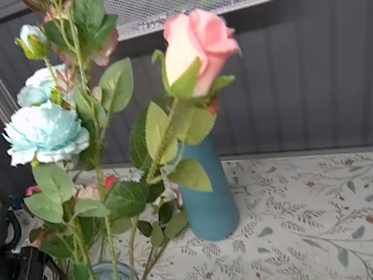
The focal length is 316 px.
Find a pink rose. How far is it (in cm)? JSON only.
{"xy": [200, 40], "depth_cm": 21.4}
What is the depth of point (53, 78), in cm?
32.5
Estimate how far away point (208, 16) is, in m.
0.213
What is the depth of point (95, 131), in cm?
32.5
